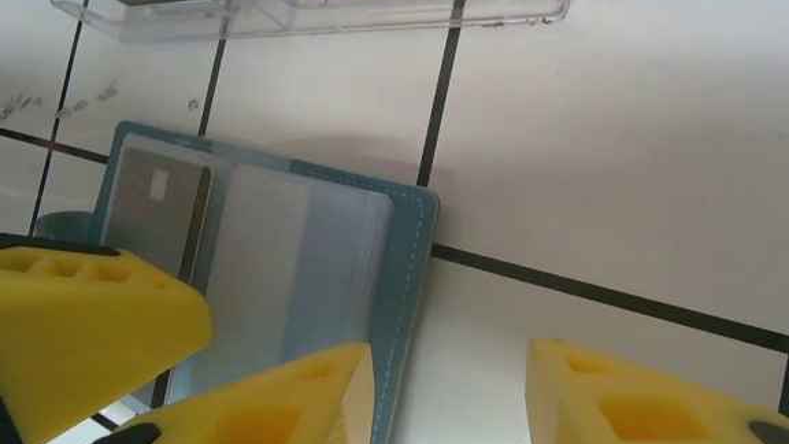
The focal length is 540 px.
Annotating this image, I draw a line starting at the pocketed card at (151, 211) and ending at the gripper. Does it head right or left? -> right
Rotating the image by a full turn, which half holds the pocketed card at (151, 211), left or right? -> left
